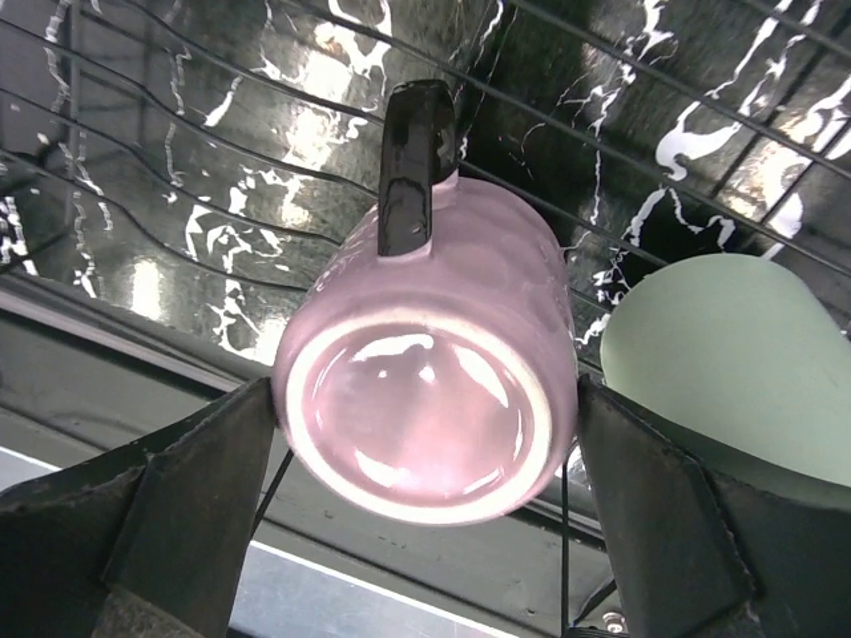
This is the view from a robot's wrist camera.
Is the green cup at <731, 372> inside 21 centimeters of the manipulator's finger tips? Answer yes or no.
yes
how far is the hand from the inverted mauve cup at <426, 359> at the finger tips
about 2.6 centimeters
